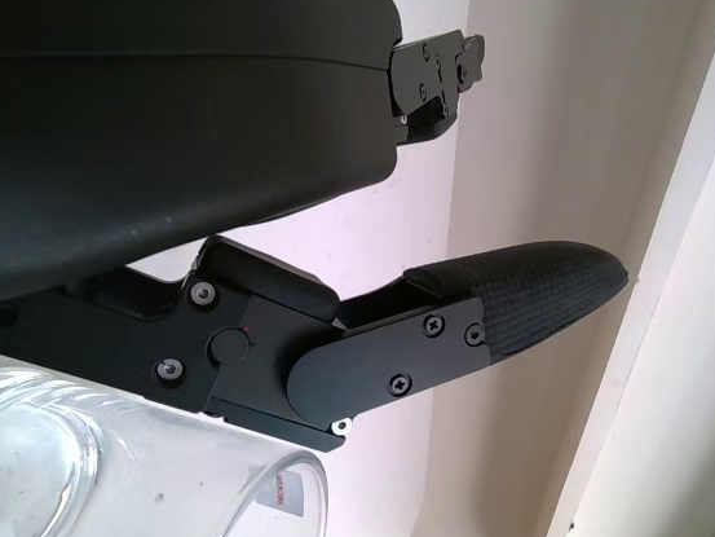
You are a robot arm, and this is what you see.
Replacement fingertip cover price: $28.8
Query: Calculate the distance from the cup at (x=93, y=493) to the spot at pixel (x=450, y=405). Answer in centimeters. Digits only.
Result: 64.5
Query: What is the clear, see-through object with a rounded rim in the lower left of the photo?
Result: It is a clear cup or glass.
Query: Report the depth difference of the spot at pixel (x=437, y=181) with respect to the cup at (x=93, y=493). Answer in centimeters. Digits only.
Result: 34.6
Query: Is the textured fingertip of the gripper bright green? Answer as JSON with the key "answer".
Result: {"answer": "no"}
Query: Which has more distance from the camera: the spot at pixel (x=537, y=34) or the spot at pixel (x=639, y=487)?
Result: spot at pixel (x=639, y=487)
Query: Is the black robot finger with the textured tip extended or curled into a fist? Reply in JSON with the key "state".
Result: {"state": "extended"}
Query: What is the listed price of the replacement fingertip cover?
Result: The replacement fingertip cover is listed at $28.8.
